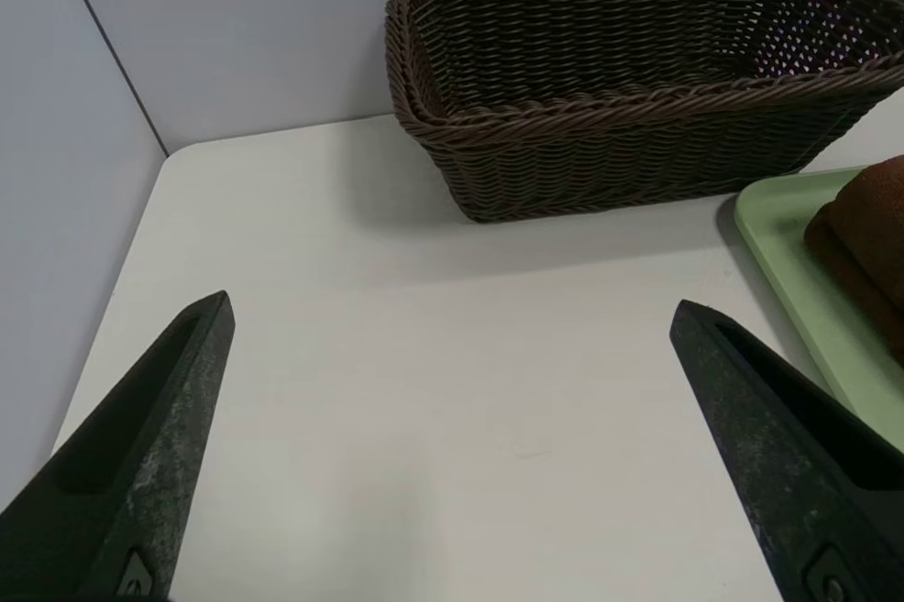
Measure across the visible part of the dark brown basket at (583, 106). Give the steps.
True size ≈ 26.4 cm
Opposite edges: (395, 110), (867, 110)
Size in the image = 867 − 395 = 472 px
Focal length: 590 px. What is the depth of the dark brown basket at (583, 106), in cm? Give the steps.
Depth = focal length × true size / size in the image = 590 × 26.4 / 472 = 33.0 cm
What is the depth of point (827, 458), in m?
0.079
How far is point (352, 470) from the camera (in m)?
0.310
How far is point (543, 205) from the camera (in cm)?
39.5
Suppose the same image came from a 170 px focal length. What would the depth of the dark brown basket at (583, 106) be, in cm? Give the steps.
Depth = focal length × true size / size in the image = 170 × 26.4 / 472 = 9.5 cm
